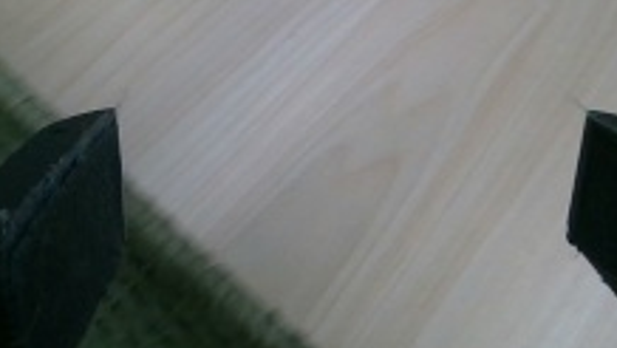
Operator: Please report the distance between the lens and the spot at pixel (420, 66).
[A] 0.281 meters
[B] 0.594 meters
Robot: A
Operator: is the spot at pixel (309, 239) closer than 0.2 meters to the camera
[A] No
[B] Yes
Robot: A
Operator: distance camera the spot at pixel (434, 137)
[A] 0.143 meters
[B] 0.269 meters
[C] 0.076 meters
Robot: B
